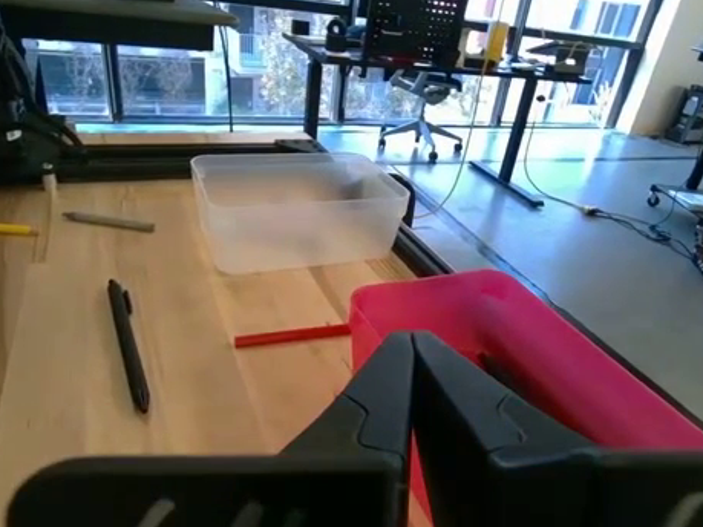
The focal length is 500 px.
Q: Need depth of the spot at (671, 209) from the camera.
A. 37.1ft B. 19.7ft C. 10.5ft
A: C
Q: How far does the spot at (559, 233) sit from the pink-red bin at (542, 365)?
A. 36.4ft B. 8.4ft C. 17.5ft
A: B
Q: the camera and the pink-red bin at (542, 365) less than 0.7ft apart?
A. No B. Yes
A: A
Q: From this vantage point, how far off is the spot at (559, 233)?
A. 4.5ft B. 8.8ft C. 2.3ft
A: B
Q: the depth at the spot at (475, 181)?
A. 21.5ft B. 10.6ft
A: B
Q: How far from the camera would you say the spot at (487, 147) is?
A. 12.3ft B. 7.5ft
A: A
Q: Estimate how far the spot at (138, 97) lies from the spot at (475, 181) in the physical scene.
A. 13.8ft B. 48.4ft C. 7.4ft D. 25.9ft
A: C
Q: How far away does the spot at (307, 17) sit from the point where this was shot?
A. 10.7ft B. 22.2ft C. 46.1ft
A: A
